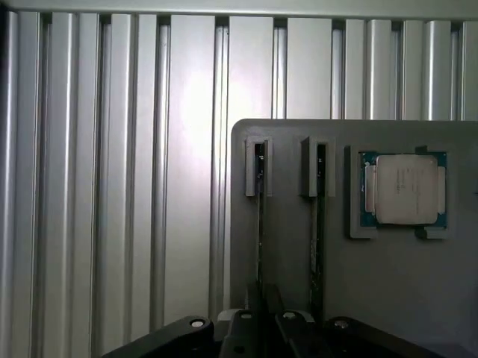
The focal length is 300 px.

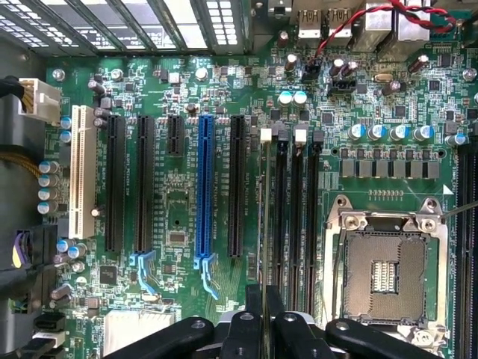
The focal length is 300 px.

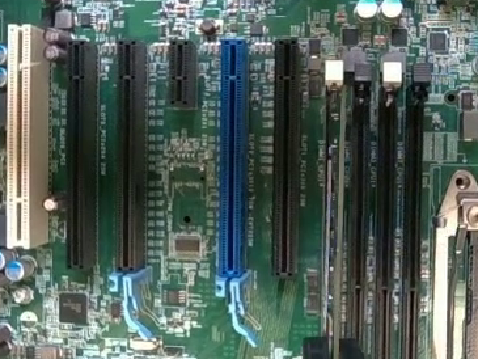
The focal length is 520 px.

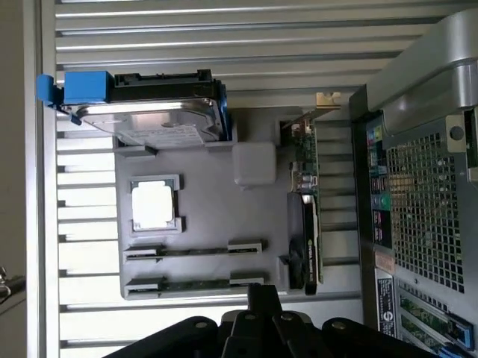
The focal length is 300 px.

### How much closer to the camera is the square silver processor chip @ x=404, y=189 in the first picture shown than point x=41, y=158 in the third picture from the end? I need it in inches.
1.1in

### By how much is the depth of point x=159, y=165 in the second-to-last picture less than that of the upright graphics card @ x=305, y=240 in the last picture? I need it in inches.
1.8in

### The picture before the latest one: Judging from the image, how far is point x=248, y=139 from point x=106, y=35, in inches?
about 2.8in

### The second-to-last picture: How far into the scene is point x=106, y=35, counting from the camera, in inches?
about 8.4in

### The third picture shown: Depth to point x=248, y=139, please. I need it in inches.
about 8.0in

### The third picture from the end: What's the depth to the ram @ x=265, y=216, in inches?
about 7.5in

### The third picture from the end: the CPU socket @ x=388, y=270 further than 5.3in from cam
yes

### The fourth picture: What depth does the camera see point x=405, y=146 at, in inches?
about 9.9in

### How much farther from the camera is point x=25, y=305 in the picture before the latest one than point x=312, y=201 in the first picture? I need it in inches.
1.4in

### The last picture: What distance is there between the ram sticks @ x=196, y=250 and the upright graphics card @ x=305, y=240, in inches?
about 5.1in

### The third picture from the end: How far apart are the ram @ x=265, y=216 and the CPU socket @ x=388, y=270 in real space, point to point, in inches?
about 3.4in

